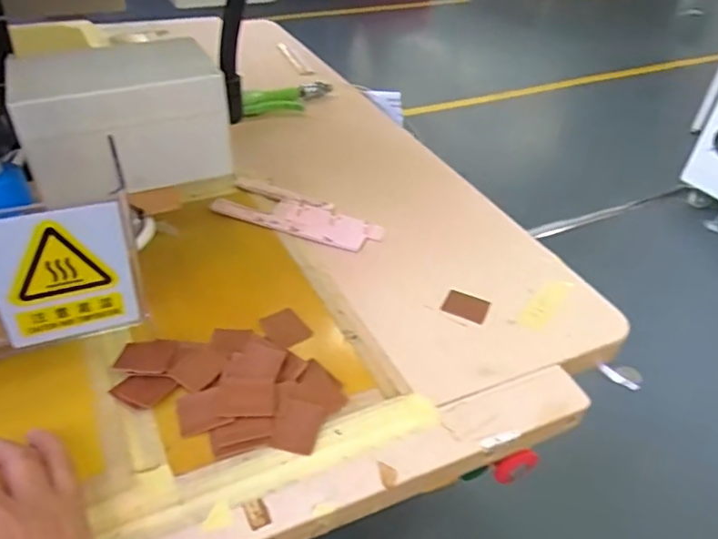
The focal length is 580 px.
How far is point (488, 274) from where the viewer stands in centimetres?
58.0

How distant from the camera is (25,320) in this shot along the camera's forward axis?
0.354m

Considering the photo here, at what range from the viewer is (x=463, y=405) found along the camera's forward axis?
452mm

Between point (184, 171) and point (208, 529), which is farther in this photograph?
point (184, 171)

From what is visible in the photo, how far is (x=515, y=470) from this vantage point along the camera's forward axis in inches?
19.06

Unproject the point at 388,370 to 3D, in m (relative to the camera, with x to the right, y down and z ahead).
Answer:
(0.023, 0.081, 0.470)

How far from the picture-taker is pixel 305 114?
812mm

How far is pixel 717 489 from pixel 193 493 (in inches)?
101.64

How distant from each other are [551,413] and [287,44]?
2.609ft

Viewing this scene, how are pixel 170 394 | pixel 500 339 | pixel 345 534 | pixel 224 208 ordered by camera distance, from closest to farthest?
pixel 170 394 < pixel 500 339 < pixel 224 208 < pixel 345 534

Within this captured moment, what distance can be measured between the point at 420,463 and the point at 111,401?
0.225m

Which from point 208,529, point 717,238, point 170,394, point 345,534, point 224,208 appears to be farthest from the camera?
point 717,238

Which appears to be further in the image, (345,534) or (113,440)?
(345,534)

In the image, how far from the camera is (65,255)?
0.342 meters

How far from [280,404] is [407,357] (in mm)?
121

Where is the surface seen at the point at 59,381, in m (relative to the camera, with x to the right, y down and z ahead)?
(-0.228, 0.086, 0.433)

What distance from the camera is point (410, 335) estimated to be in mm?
508

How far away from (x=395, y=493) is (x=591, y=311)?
0.859 feet

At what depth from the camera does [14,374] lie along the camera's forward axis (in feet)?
1.376

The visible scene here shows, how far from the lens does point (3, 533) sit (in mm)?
285

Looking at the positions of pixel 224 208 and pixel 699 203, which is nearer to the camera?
pixel 224 208

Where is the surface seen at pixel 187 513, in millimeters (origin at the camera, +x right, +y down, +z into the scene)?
(-108, 154, 363)

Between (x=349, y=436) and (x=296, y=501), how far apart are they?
60mm
